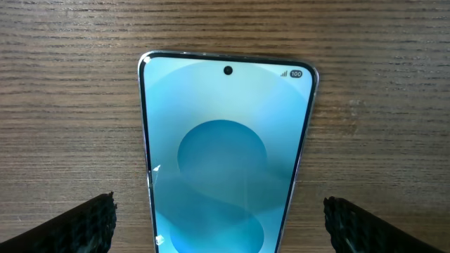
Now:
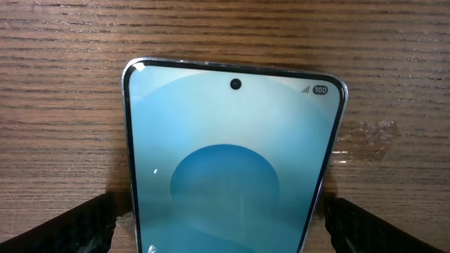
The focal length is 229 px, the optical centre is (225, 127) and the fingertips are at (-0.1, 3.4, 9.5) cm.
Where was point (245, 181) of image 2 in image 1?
[238, 151]
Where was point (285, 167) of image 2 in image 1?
[270, 139]
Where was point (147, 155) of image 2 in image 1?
[158, 130]
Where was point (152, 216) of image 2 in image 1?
[162, 184]
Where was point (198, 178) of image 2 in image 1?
[200, 149]
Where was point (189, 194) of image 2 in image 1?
[193, 162]
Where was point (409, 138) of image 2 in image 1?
[376, 115]
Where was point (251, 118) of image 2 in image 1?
[241, 98]
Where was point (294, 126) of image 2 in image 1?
[276, 104]
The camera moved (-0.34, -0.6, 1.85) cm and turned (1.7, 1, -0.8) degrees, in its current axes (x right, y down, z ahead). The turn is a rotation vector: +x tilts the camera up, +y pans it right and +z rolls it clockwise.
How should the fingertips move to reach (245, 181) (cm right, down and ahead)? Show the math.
Same point in image 1: (238, 151)
Lens distortion: small
Corrected for the turn = (238, 151) rotated by (-1.7, -1, 0.8) degrees = (234, 158)
Disparity in y = 158 − 181 = -23 px
Pixels from centre = 158 − 127 = 31 px
Depth = (focal length × move down − pixels from centre × move ahead) / disparity = (229 × (-0.6) − 31 × 1.85) / (-23) = (-137.4 − 57.35) / (-23) = -194.75 / (-23) = 8.5 cm
Right of the camera = (x − centre x) × depth / focal length = (245 − 225) × 8.5 / 229 = 0.7 cm
Down from the camera = (y − centre y) × depth / focal length = (181 − 127) × 8.5 / 229 = 2.0 cm
Offset = (right, down, depth) − fingertips = (0.7, 2.0, 8.5) − (-0.1, 3.4, 9.5) = (0.8, -1.4, -1.0) cm
If I closed now, would that point be between the fingertips? maybe
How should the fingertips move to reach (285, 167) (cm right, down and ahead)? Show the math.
Same point in image 1: (270, 139)
Lens distortion: small
Corrected for the turn = (270, 139) rotated by (-1.7, -1, 0.8) degrees = (266, 146)
Disparity in y = 146 − 167 = -21 px
Pixels from centre = 146 − 127 = 19 px
Depth = (focal length × move down − pixels from centre × move ahead) / disparity = (229 × (-0.6) − 19 × 1.85) / (-21) = (-137.4 − 35.15) / (-21) = -172.55 / (-21) = 8.2 cm
Right of the camera = (x − centre x) × depth / focal length = (285 − 225) × 8.2 / 229 = 2.1 cm
Down from the camera = (y − centre y) × depth / focal length = (167 − 127) × 8.2 / 229 = 1.4 cm
Offset = (right, down, depth) − fingertips = (2.1, 1.4, 8.2) − (-0.1, 3.4, 9.5) = (2.2, -2.0, -1.3) cm
If I closed now, would that point be between the fingertips? no
